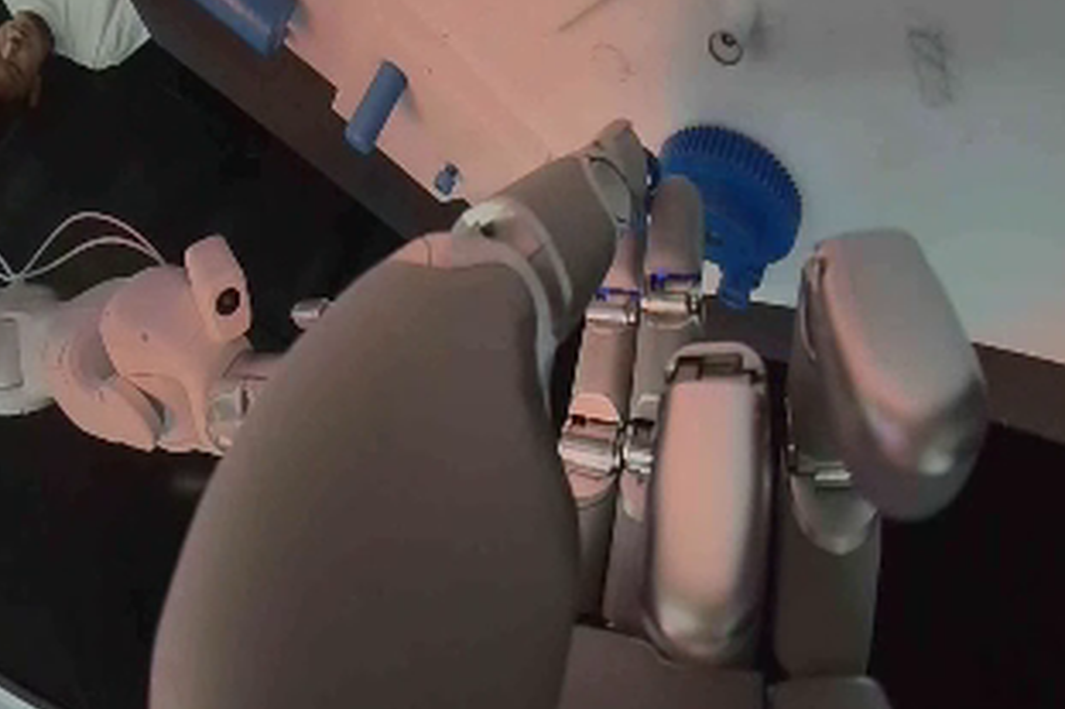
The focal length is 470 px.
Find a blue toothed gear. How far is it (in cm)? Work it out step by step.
Position in the image: (755, 210)
Opposite edges: (704, 127), (770, 266)
Apparent size = √((770 − 704)² + (266 − 127)²) = 154 px
Physical size ≈ 5.2 cm
Distance = focal length × physical size ÷ apparent size = 470 × 5.2 ÷ 154 = 15.9 cm
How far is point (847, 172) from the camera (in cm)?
12.6
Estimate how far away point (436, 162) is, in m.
0.308
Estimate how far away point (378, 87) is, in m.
0.215
